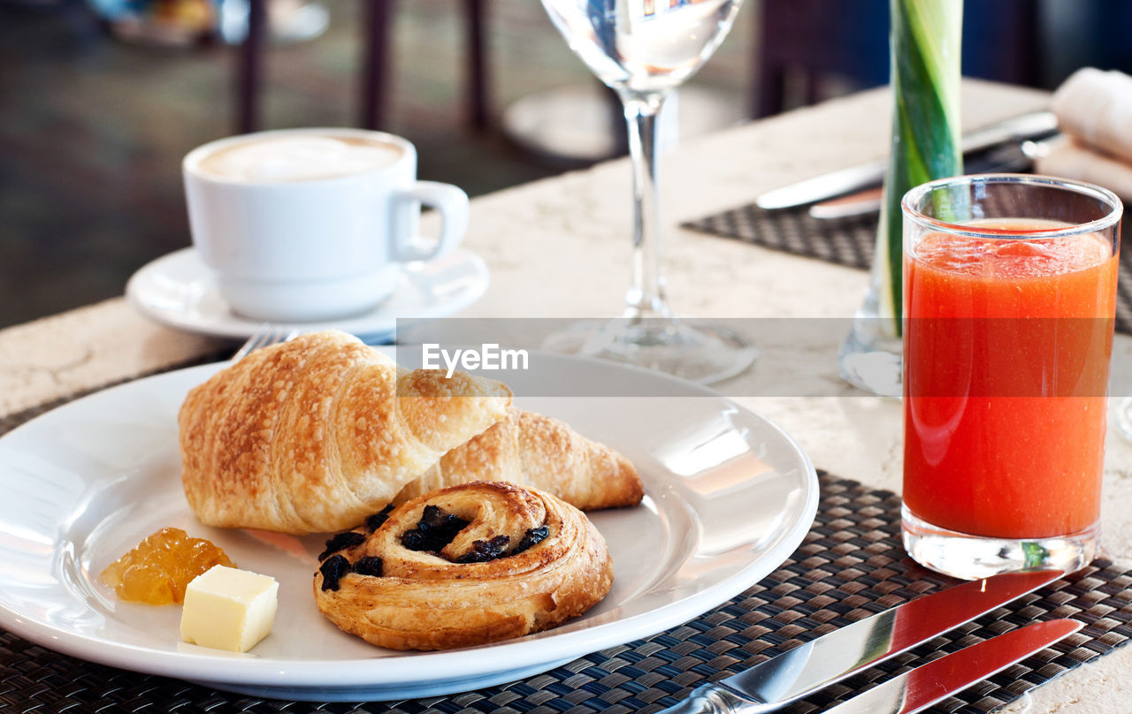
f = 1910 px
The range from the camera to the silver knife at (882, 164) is 37.0 inches.
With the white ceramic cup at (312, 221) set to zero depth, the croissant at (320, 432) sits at -6.3 inches.
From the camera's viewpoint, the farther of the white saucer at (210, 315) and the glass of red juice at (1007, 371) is the white saucer.
